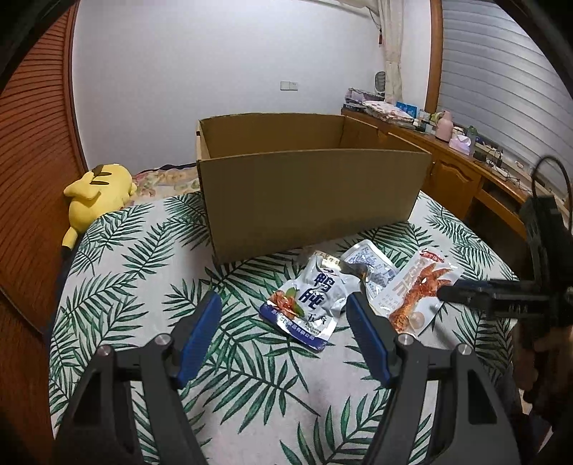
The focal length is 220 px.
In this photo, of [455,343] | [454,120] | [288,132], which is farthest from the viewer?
[454,120]

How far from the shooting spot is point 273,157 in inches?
6.99

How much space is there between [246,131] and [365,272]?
0.32 metres

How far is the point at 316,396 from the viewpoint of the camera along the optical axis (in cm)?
13.7

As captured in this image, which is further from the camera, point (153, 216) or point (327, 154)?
point (153, 216)

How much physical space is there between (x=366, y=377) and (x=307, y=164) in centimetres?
19.6

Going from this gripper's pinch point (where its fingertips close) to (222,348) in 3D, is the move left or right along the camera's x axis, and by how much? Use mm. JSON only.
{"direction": "left", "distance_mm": 53}

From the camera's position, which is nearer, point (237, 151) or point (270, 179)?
point (270, 179)

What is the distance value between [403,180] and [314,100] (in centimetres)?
200.9

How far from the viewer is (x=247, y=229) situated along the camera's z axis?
221 mm

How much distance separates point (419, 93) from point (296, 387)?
2242 millimetres

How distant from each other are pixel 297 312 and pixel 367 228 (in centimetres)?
17.4

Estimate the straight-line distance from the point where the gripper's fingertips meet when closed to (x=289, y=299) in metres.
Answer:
0.07

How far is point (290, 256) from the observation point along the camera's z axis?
10.10 inches

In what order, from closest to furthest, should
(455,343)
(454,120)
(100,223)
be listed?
(455,343) < (100,223) < (454,120)

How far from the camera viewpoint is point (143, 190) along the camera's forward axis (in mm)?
884

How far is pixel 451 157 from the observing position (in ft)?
3.39

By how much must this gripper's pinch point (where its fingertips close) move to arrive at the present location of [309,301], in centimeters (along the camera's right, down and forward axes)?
(2.2, 2.3, 6.1)

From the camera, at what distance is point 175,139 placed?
5.219ft

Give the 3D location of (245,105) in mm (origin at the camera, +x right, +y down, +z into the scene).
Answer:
(-343, -1147, 1649)

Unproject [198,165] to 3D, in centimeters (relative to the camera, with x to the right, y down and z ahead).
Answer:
(-6.9, -5.8, 16.1)

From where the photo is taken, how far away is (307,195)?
0.719ft

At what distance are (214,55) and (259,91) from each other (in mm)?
529

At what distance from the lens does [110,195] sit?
660 millimetres

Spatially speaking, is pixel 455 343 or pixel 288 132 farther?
pixel 288 132

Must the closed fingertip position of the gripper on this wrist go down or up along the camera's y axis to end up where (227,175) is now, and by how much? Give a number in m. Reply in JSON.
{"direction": "up", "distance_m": 0.086}

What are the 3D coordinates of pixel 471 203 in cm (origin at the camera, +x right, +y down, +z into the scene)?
(115.3, -21.1, 98.2)
